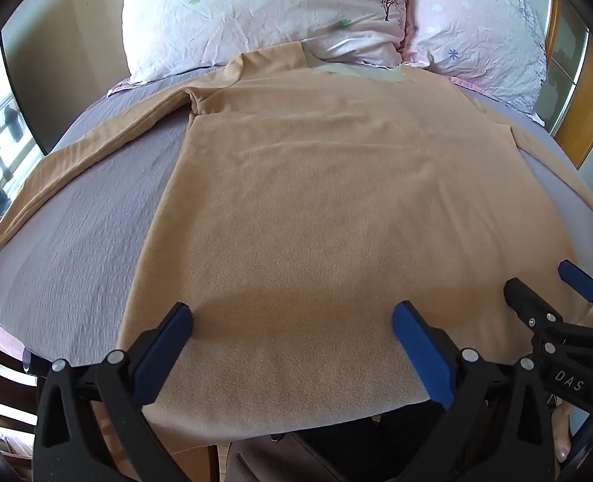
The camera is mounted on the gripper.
Question: Is the tan long-sleeved shirt at pixel (x=314, y=203) out past 10 in from the camera?
Answer: No

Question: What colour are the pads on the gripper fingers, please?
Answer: Dark blue

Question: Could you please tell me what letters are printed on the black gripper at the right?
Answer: The letters "DAS" are printed on it in a light colour.

Question: Estimate the distance from the camera to the spot at pixel (x=472, y=322). Tell me briefly.
Answer: Close to 4.0 in.

Question: What's the straight distance from the spot at pixel (x=164, y=419) over to the tan long-sleeved shirt at pixel (x=314, y=203)? Tell me briefly.
Answer: Best guess: 5.8 in.

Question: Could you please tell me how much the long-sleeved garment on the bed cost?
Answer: I'm sorry, but the photo can't show how much the garment cost.

Question: What's the z-distance of the spot at pixel (x=164, y=419) from the camera? Tell me briefly.
Answer: 3.1 in from the camera.

